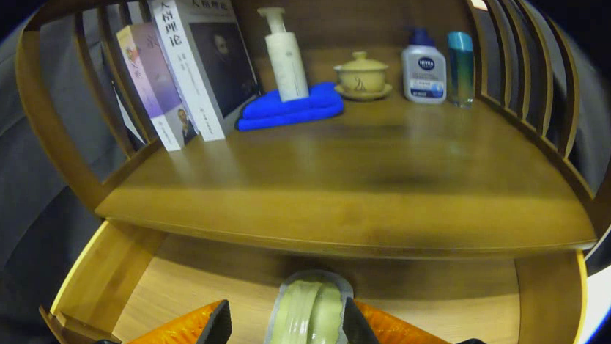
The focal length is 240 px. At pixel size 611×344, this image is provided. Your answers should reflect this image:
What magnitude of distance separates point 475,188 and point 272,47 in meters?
0.306

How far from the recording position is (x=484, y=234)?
113mm

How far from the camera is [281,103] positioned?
29.7 centimetres

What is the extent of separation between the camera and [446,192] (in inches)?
5.90

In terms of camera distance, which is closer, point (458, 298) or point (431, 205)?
point (431, 205)

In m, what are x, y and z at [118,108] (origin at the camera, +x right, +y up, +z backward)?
(-0.262, 0.122, -0.257)

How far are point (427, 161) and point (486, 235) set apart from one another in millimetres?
90

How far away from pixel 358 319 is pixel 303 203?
94 mm

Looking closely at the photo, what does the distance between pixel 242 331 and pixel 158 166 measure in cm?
25.1

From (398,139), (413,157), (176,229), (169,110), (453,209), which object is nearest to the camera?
(453,209)

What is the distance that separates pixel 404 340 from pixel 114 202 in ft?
1.049

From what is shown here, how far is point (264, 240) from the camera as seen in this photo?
143mm

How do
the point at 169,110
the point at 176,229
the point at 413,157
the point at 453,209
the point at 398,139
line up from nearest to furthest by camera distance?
the point at 453,209 → the point at 176,229 → the point at 413,157 → the point at 398,139 → the point at 169,110

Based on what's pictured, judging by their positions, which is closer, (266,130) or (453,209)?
(453,209)

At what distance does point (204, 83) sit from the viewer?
0.253 m

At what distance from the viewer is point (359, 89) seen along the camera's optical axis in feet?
1.037

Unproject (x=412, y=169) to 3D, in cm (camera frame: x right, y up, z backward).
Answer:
(8.6, 0.5, -17.9)

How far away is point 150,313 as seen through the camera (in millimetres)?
206

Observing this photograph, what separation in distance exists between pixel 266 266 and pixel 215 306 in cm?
14.9

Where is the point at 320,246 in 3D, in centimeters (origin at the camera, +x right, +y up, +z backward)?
(0.9, -4.9, -13.3)

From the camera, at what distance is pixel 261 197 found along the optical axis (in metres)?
0.178

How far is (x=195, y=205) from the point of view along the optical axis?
18.5cm

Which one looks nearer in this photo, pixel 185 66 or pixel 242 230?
pixel 242 230
